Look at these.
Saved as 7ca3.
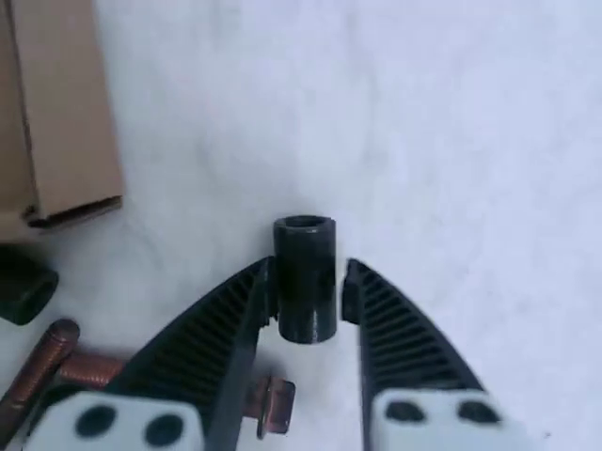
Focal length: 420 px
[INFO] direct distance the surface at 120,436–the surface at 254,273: 6 cm
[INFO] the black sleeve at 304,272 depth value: 12 cm
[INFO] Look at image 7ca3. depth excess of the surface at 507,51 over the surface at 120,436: 5 cm
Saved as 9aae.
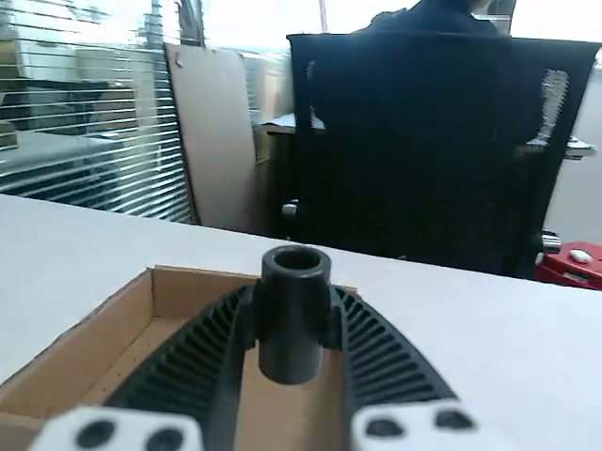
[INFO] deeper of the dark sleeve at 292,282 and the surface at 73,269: the surface at 73,269
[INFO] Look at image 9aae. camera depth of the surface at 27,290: 33 cm
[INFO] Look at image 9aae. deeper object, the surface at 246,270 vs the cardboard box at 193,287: the surface at 246,270
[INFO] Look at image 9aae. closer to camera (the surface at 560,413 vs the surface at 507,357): the surface at 560,413
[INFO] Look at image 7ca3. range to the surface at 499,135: 12 cm
